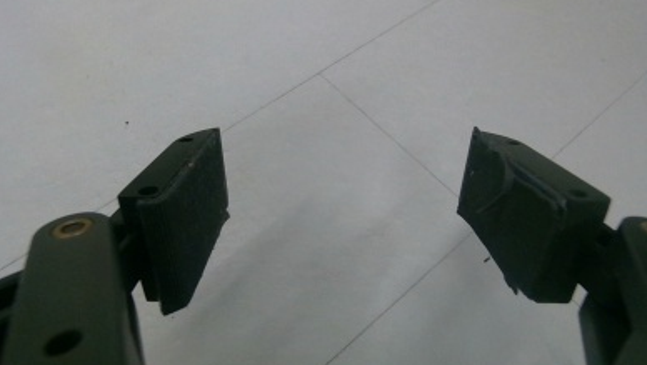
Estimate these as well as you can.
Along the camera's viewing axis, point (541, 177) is 0.08 m out.
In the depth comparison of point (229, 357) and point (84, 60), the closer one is point (229, 357).
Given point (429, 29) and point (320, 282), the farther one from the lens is point (429, 29).
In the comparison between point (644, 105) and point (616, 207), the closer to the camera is point (616, 207).
